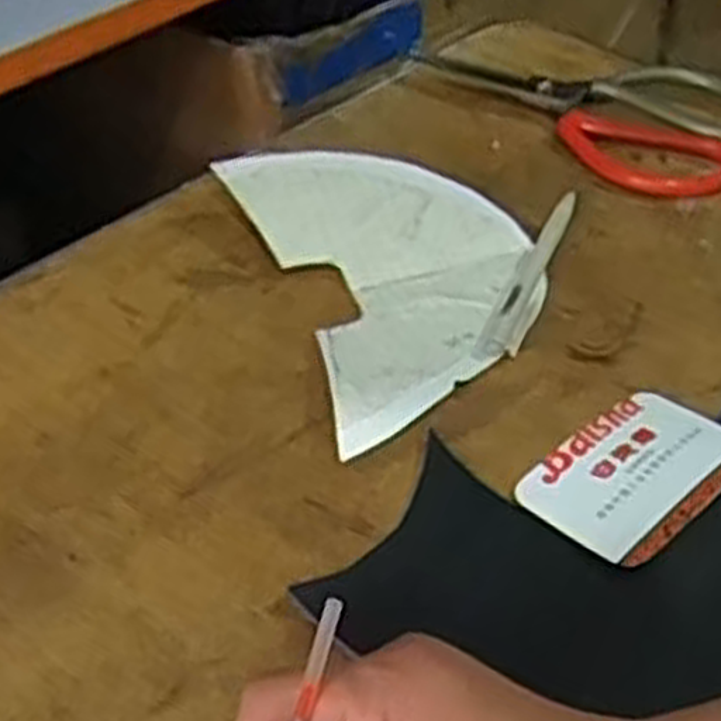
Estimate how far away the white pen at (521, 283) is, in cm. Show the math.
Opposite edges: (575, 191), (484, 355)
True span across the view ≈ 8.8 cm
Span in pixels = √((575 − 484)² + (355 − 191)²) = 188 px
Focal length ≈ 1130 px
Depth = focal length × true span ÷ span in pixels = 1130 × 8.8 ÷ 188 = 52.9 cm
